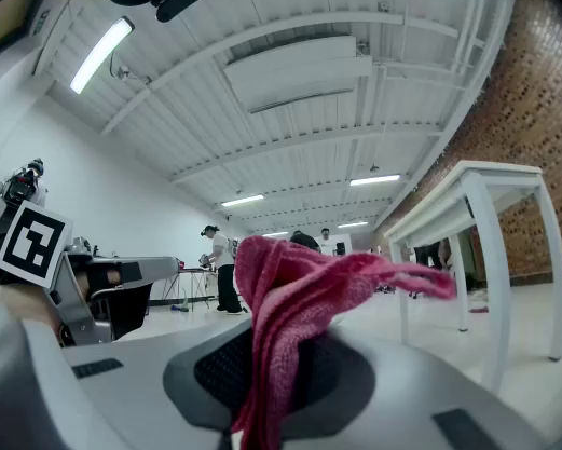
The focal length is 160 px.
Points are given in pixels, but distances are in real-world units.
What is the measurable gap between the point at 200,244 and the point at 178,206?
1.14m

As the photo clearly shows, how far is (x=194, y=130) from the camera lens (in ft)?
7.67

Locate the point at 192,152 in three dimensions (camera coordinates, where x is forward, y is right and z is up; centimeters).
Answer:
(280.5, -169.9, 143.5)

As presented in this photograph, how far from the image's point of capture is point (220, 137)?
260.3cm

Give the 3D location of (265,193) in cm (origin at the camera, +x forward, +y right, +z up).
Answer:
(448.2, -41.3, 87.2)

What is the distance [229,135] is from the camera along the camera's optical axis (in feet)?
8.49

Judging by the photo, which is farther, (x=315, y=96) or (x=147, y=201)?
(x=147, y=201)

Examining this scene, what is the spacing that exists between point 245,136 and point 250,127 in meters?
0.21

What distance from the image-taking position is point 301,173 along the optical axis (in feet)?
12.24

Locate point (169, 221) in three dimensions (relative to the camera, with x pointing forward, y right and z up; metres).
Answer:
(3.174, -2.458, 0.100)

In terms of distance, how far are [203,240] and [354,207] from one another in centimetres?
492.9

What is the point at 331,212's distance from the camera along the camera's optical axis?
5778mm

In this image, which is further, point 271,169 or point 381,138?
point 271,169

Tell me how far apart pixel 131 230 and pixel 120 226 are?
0.734 feet

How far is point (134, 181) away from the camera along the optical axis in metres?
2.40

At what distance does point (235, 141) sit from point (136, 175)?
80.64 inches

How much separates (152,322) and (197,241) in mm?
2708

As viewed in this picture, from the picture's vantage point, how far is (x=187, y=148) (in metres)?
2.67

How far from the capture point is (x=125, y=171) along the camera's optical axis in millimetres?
2214

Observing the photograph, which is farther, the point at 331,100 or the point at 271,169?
the point at 271,169

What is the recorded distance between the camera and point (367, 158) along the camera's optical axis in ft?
10.61

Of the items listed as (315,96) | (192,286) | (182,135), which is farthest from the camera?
(192,286)

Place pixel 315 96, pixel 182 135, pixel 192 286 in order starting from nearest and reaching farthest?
pixel 315 96, pixel 182 135, pixel 192 286
